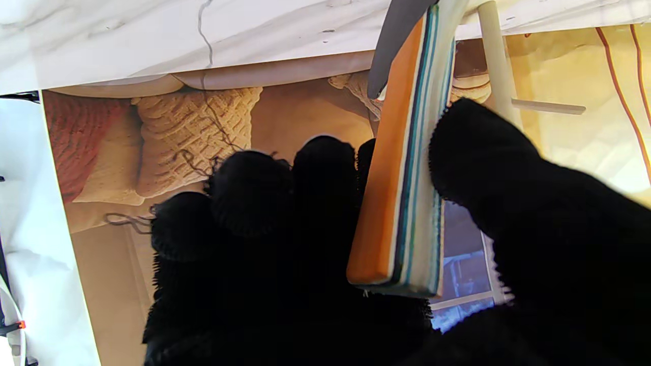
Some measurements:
pixel (585, 65) z-depth: 58.9 centimetres
range to pixel (616, 105): 59.2 centimetres
depth at pixel (90, 56): 30.7 centimetres
pixel (103, 275) range from camera: 48.1 centimetres
estimated depth of pixel (11, 42): 25.7 centimetres
Euclidean distance pixel (11, 42) to pixel (90, 56): 6.2 centimetres
camera-to-pixel (313, 65) distance: 51.3 centimetres
